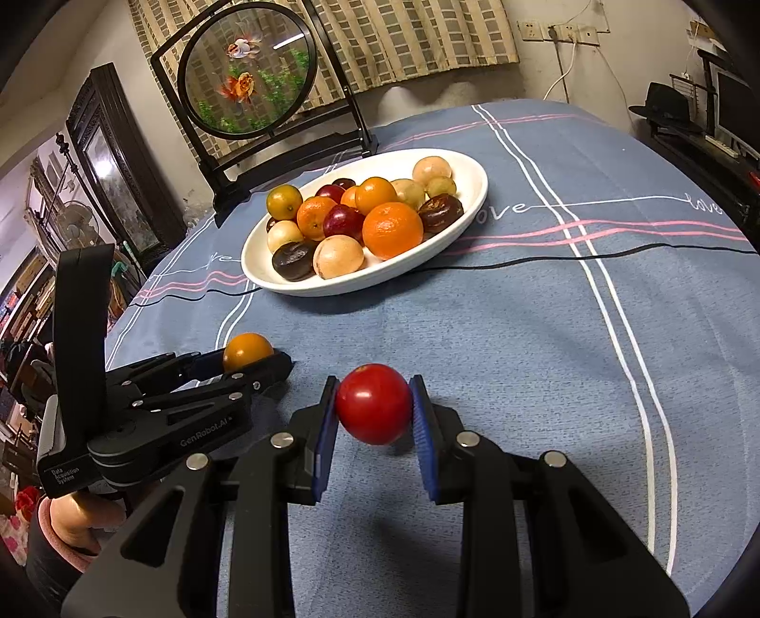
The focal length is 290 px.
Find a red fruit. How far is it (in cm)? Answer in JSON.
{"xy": [375, 403], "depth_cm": 9.8}
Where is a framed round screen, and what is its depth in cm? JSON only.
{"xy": [247, 79], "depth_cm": 37.7}
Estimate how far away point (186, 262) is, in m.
0.45
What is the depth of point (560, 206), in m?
0.20
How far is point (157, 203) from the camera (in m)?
1.21
